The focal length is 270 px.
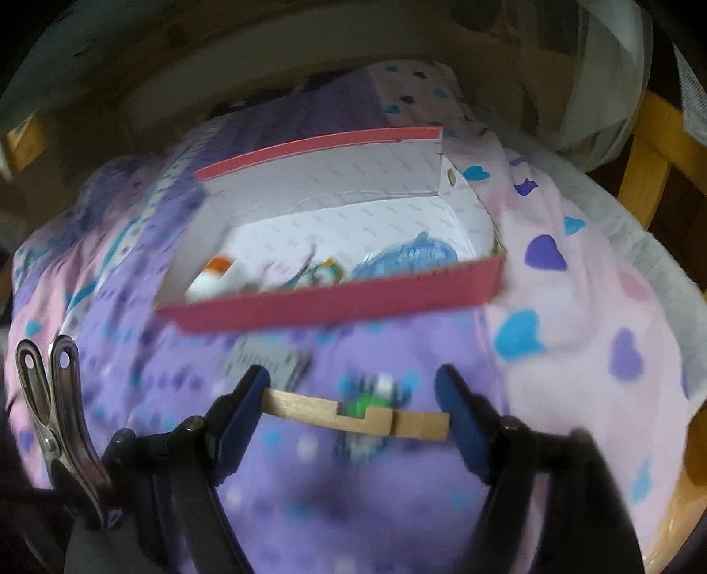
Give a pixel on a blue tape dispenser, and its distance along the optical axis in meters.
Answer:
[406,260], 0.199 meters

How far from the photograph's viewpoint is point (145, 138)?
3.809 feet

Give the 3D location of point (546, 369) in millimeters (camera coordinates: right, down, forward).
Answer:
(128, 47, 144)

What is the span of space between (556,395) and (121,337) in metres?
0.38

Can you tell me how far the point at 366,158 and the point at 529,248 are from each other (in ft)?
0.61

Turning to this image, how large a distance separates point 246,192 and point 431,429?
30.5 centimetres

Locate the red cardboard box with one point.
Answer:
(327, 304)

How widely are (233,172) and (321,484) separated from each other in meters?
0.30

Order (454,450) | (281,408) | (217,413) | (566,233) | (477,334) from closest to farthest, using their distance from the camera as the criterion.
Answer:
(217,413) → (281,408) → (454,450) → (477,334) → (566,233)

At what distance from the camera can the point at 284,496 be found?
4.81 inches

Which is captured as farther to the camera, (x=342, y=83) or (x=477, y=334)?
(x=342, y=83)

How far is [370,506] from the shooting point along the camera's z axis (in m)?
0.12

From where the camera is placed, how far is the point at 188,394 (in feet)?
0.57

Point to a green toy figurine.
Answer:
(366,402)

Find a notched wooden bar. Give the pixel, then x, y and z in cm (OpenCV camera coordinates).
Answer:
(318, 408), at (-1.4, 4.3, 10.0)

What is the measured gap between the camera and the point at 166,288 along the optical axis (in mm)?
207

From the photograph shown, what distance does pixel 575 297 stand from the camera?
0.542 feet

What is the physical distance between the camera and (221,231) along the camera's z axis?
1.022 ft

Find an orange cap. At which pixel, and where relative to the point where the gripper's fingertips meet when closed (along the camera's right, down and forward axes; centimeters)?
(218, 264), offset (-11.6, -6.5, 8.2)

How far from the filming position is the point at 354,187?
0.30 metres

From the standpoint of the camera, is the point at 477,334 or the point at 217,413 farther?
the point at 477,334

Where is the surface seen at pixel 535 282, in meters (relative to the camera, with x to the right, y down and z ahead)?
(0.145, -0.012, 0.184)
